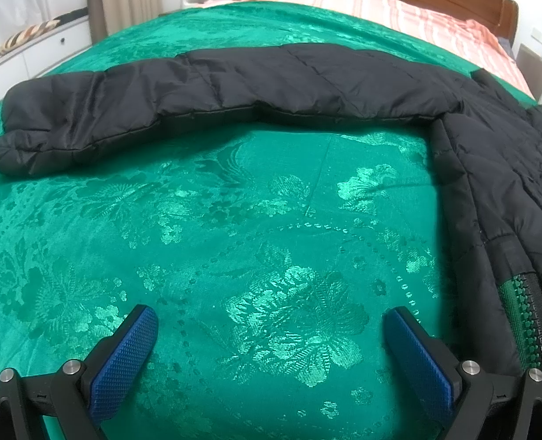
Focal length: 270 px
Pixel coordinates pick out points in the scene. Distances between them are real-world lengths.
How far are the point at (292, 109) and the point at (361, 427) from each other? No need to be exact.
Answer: about 21 cm
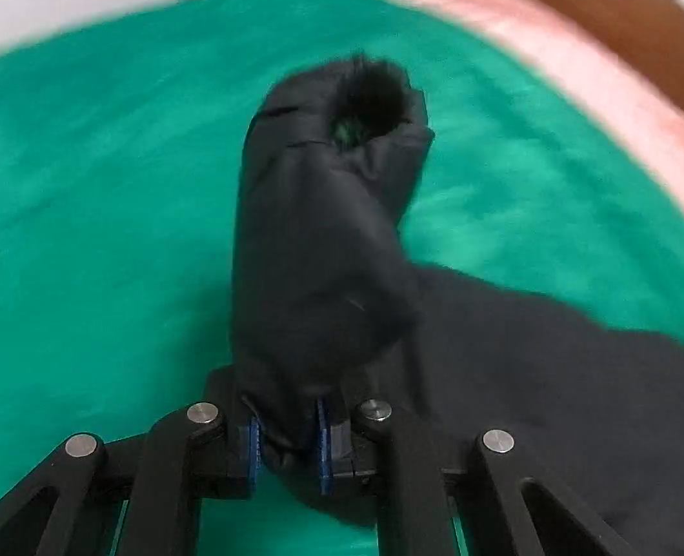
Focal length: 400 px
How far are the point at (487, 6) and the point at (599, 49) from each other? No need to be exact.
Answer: about 53 cm
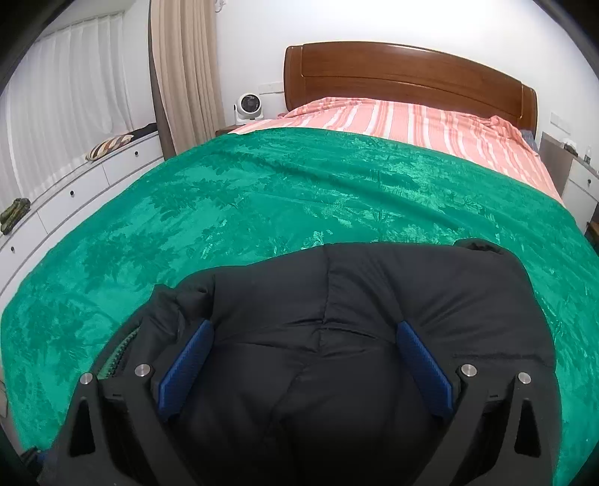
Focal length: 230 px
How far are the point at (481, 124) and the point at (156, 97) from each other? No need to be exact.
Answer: about 253 cm
